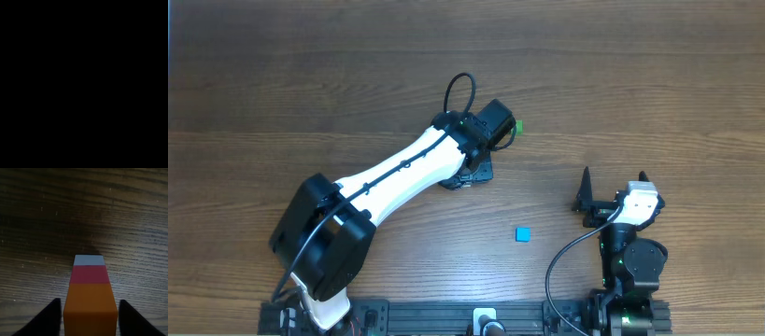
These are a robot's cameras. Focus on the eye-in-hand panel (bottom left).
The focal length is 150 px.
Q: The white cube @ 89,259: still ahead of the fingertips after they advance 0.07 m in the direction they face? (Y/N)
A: N
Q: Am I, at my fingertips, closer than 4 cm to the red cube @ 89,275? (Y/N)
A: Y
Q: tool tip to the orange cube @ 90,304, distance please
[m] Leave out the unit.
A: 0.023
